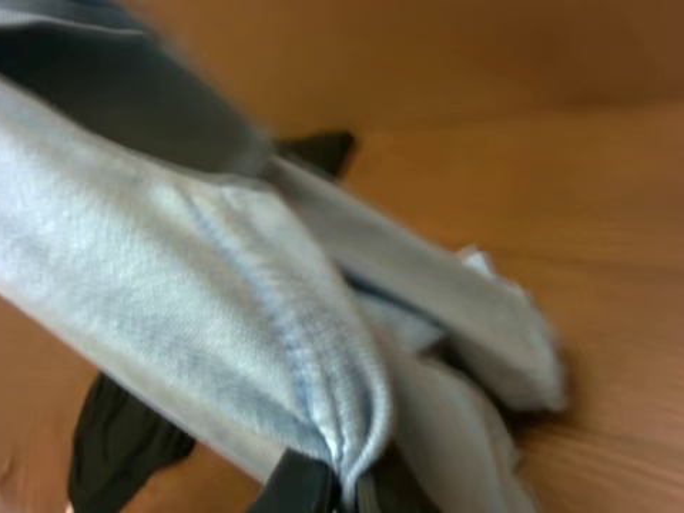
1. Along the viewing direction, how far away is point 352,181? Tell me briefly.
Seen from the camera, point 352,181 lies at a depth of 24.6 inches.
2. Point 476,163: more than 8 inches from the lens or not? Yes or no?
yes
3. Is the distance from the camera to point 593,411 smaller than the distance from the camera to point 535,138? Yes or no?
yes
